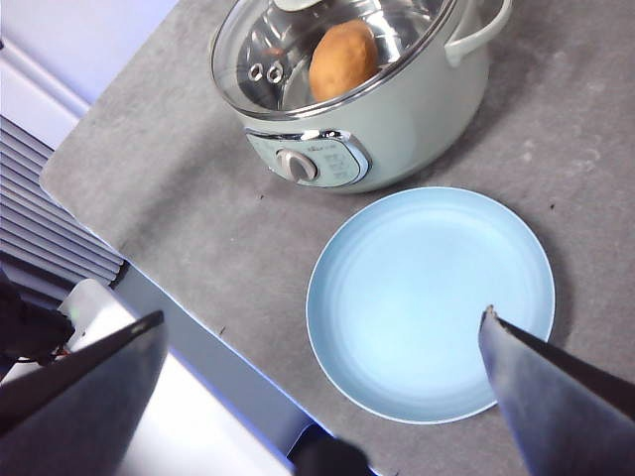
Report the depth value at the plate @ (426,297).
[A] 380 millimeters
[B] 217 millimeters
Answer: A
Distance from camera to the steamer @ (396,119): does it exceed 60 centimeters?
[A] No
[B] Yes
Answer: A
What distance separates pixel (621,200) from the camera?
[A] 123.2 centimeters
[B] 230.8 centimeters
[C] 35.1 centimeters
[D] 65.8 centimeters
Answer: C
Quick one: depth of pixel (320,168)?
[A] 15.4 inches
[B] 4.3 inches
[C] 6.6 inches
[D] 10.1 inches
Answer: A
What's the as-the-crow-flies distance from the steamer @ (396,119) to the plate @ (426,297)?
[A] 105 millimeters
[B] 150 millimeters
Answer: B
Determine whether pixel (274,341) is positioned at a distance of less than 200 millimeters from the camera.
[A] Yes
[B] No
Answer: B
